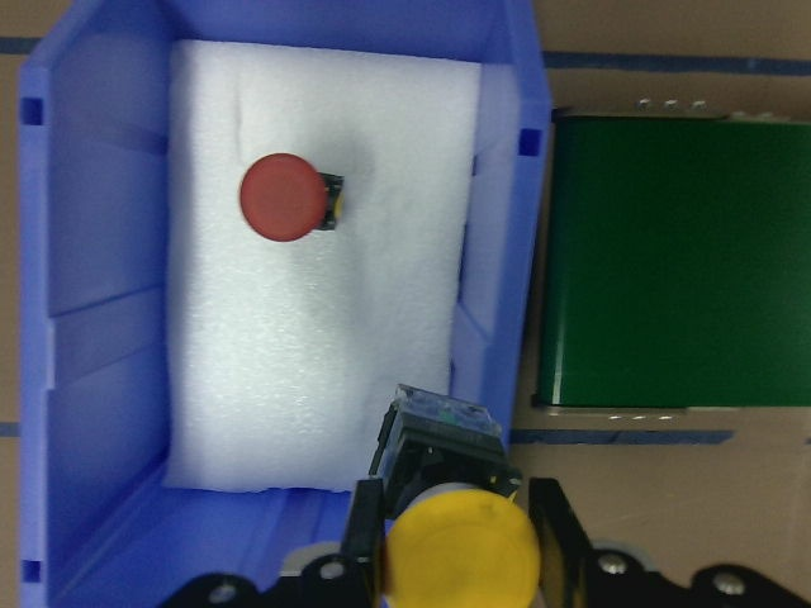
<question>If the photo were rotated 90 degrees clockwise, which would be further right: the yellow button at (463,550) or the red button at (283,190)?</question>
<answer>the red button</answer>
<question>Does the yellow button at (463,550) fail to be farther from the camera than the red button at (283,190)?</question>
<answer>yes</answer>
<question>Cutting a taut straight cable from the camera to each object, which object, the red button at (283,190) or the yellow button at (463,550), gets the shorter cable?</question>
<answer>the yellow button</answer>
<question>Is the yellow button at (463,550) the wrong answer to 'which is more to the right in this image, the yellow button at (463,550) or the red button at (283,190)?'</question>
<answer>no</answer>
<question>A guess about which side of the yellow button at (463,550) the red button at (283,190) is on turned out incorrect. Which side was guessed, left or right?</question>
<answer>right</answer>
